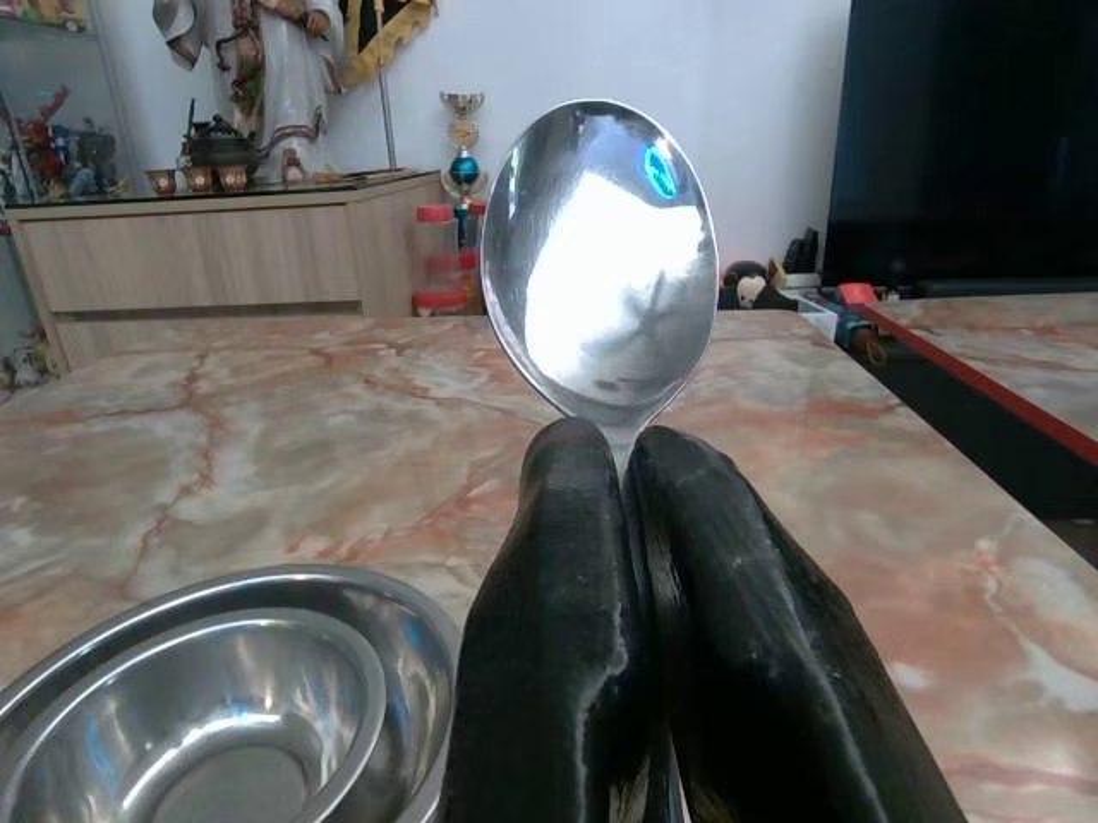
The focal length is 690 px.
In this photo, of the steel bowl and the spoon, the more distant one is the steel bowl.
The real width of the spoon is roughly 1.8 inches.
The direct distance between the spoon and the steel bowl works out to 9.0 inches.
